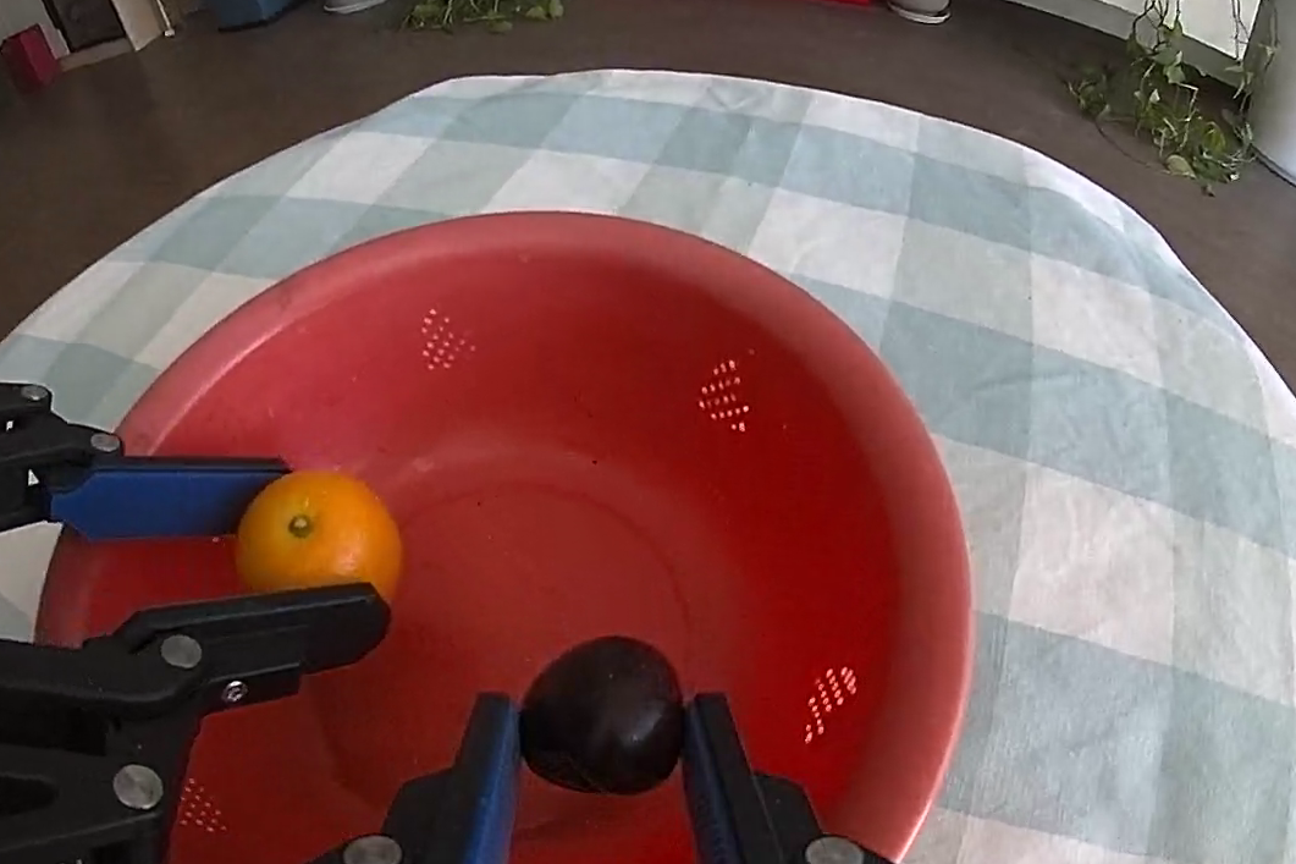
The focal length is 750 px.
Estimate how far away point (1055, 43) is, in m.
1.303
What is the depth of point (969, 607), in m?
0.120
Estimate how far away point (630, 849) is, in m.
0.150
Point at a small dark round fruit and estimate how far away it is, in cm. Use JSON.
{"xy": [605, 713], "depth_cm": 11.7}
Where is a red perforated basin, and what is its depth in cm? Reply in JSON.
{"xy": [605, 425], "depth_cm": 20.3}
